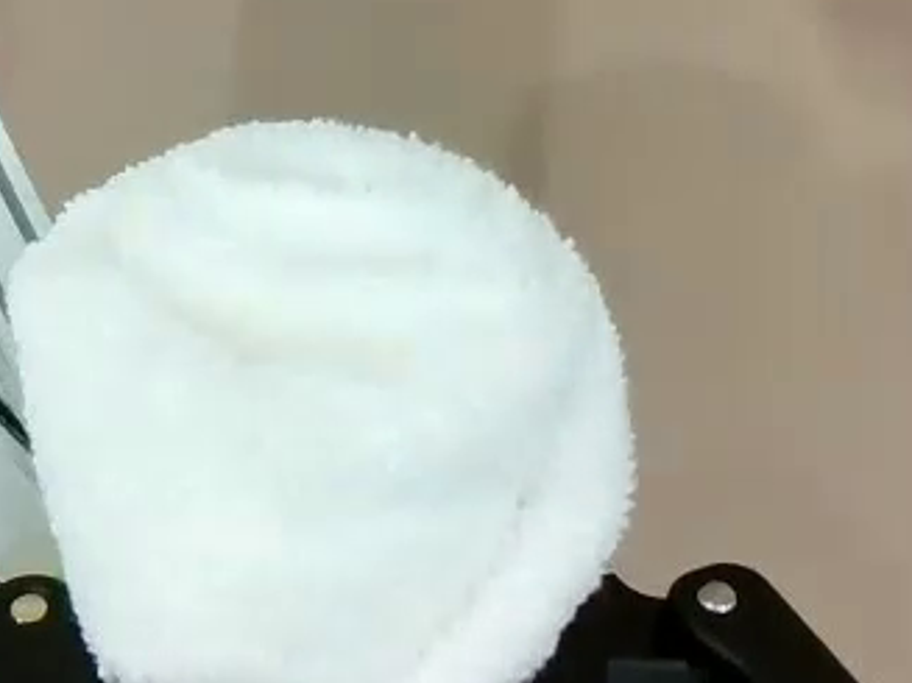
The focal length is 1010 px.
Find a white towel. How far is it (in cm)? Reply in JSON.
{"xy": [322, 369], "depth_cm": 9.2}
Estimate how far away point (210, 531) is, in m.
0.086
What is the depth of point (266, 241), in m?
0.100
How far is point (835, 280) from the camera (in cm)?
27.6
